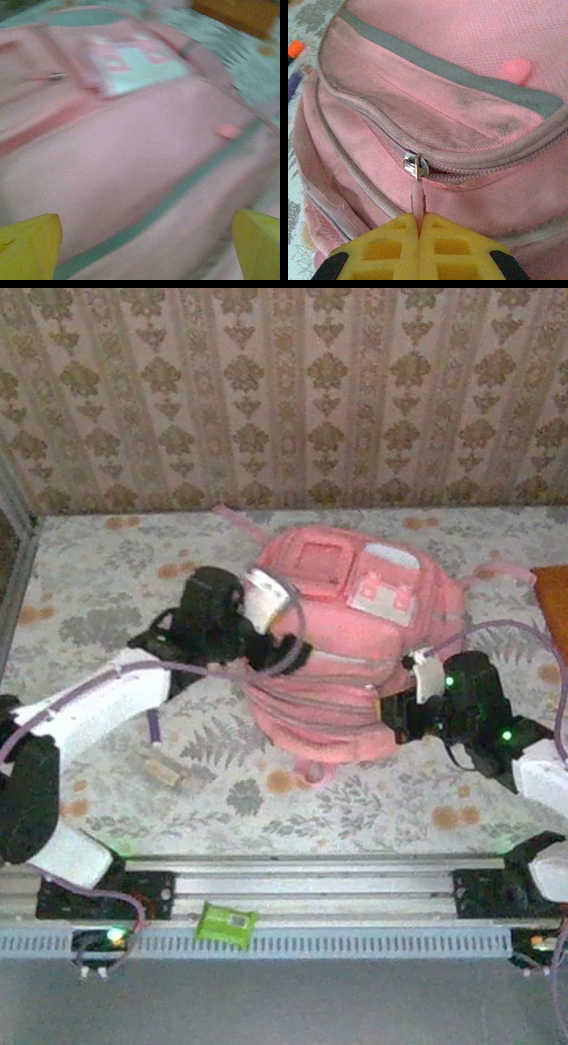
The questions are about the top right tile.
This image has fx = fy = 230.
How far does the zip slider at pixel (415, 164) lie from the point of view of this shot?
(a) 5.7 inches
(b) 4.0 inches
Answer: b
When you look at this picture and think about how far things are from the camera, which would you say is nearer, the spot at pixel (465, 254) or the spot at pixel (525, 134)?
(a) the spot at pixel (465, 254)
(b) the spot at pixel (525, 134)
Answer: a
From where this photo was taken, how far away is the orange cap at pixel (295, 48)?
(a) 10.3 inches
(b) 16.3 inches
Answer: b
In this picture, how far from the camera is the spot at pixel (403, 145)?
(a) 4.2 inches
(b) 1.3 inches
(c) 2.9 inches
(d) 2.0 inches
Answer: a
